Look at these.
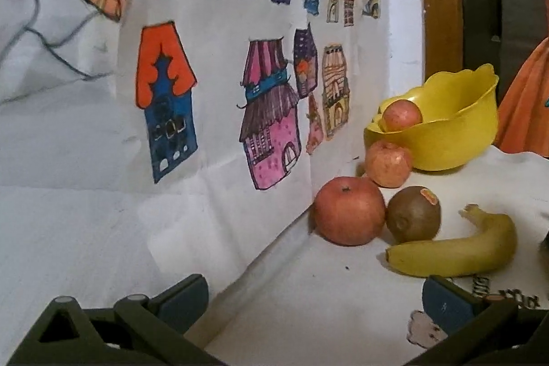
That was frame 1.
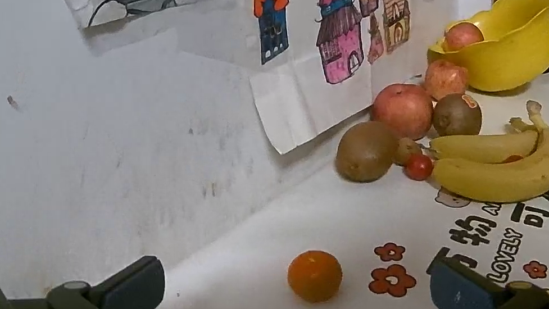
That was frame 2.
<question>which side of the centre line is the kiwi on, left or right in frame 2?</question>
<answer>Right.</answer>
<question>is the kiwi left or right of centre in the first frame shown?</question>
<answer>Right.</answer>
